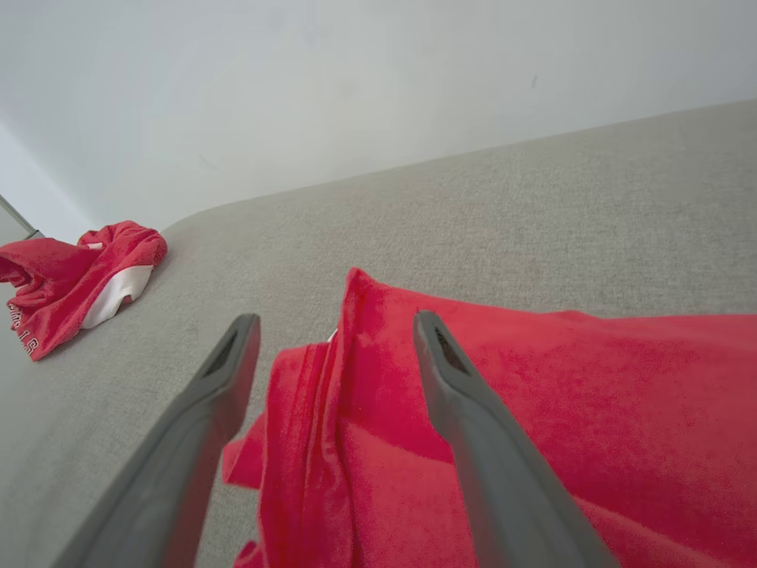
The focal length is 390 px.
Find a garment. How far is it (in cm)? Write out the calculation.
Pixel: (77, 278)
Opposite edges: (9, 309), (147, 228)
Apparent size = √((147 - 9)² + (309 - 228)²) = 160 px
Physical size ≈ 17.1 cm
Depth = focal length · physical size / apparent size = 390 · 17.1 / 160 = 41.7 cm
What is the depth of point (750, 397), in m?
0.112
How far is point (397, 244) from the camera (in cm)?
27.0
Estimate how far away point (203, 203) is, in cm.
82.9
